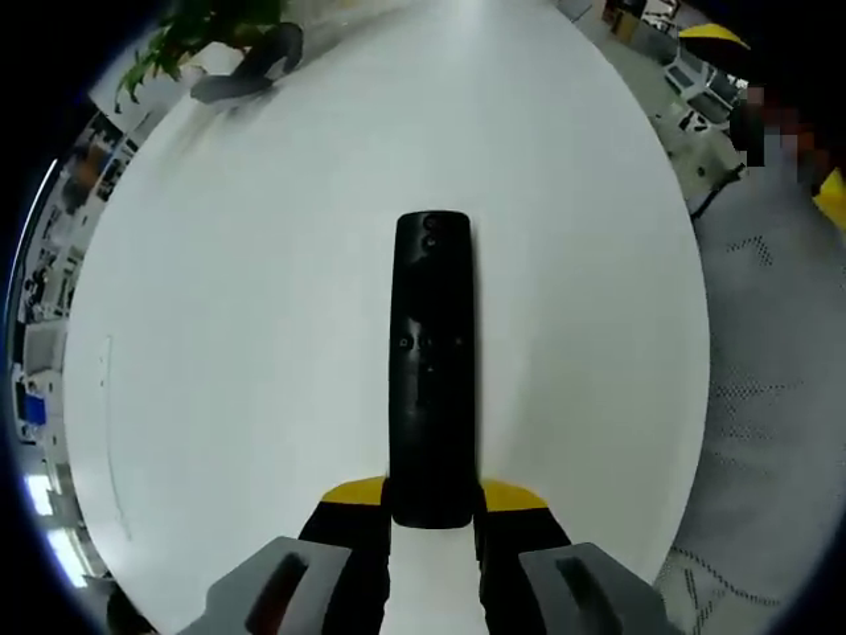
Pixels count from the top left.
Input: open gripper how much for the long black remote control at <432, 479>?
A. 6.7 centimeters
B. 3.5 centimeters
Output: B. 3.5 centimeters
